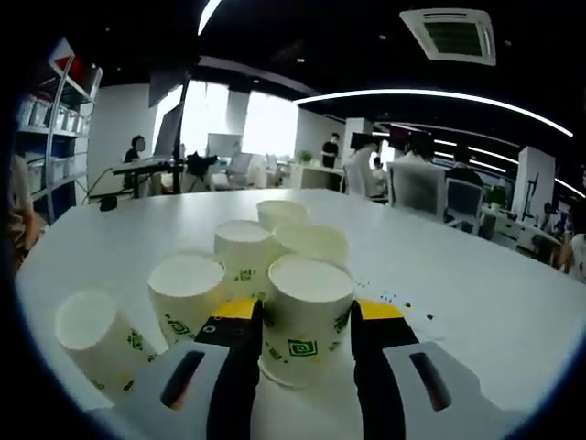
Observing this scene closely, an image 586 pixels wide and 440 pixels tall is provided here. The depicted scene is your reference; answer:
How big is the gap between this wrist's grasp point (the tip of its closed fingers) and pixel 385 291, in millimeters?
159

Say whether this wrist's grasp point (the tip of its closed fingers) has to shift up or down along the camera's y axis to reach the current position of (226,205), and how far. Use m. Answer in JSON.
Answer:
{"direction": "up", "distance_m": 0.078}

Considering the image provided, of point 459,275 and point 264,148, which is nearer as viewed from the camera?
point 459,275

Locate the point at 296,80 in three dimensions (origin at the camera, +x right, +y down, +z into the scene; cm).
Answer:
(-17.9, -332.4, 402.9)

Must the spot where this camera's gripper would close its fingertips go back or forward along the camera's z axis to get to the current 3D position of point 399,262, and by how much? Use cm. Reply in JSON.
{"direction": "forward", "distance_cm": 19.3}

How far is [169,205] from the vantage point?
479 mm

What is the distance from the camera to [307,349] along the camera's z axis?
0.320 feet

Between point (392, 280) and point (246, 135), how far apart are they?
532.0 cm

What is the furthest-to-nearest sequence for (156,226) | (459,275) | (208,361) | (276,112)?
(276,112) → (156,226) → (459,275) → (208,361)

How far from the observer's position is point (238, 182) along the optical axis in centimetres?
270.2

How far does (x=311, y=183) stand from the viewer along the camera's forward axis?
4.375 m

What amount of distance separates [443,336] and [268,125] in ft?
18.631

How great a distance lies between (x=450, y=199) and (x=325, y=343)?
1937 millimetres

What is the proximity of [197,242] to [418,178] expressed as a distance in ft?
3.800

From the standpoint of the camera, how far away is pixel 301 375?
0.307 ft

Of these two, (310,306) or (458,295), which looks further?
(458,295)

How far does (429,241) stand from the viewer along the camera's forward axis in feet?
1.450

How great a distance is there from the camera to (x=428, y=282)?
0.834ft

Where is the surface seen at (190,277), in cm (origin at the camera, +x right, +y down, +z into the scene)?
(-7.0, 4.0, 10.2)

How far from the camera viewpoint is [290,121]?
534.4cm

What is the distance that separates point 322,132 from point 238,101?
2814 mm

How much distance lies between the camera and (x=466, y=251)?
383mm

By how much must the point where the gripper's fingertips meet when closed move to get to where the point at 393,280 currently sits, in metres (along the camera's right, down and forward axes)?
(0.128, 0.048, 0.138)

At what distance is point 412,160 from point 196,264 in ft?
4.229

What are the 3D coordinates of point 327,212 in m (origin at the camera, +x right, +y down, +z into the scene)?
(0.077, -0.003, 0.616)

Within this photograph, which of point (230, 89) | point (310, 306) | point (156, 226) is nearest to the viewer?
point (310, 306)

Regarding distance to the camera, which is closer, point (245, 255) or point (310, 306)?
point (310, 306)
